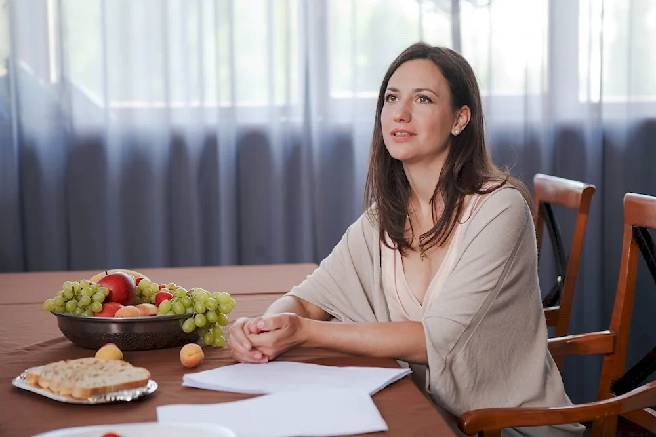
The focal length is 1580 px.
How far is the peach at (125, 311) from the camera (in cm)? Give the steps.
Endpoints: (115, 313), (141, 313)
Physical span ≈ 4.3 cm
Span in the image = 141 - 115 = 26 px
Depth = focal length × physical span / span in the image = 1580 × 4.3 / 26 = 261.3 cm
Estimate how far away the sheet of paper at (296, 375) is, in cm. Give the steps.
Endpoints: (182, 378), (404, 377)
Physical span ≈ 34.2 cm
Span in the image = √((404 - 182)² + (378 - 377)²) = 222 px
Depth = focal length × physical span / span in the image = 1580 × 34.2 / 222 = 243.4 cm
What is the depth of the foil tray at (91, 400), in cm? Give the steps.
Endpoints: (11, 382), (155, 391)
Physical span ≈ 20.8 cm
Span in the image = √((155 - 11)² + (391 - 382)²) = 144 px
Depth = focal length × physical span / span in the image = 1580 × 20.8 / 144 = 228.2 cm
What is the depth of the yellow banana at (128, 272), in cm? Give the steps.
Endpoints: (89, 279), (147, 276)
Physical span ≈ 10.0 cm
Span in the image = √((147 - 89)² + (279 - 276)²) = 58 px
Depth = focal length × physical span / span in the image = 1580 × 10.0 / 58 = 272.4 cm
